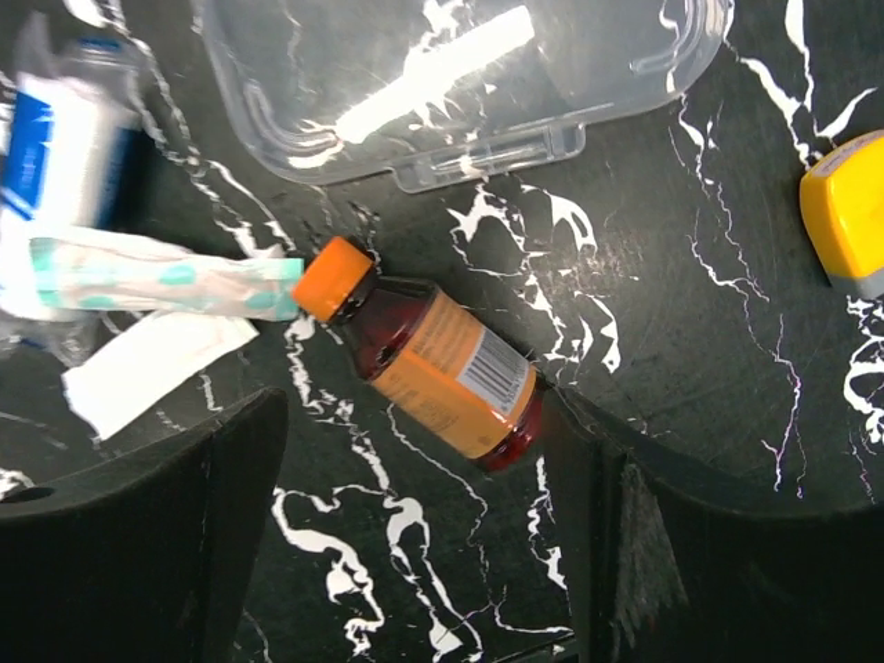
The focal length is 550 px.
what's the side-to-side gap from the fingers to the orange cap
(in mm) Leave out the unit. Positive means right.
-26
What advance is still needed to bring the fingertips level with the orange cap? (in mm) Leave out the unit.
52
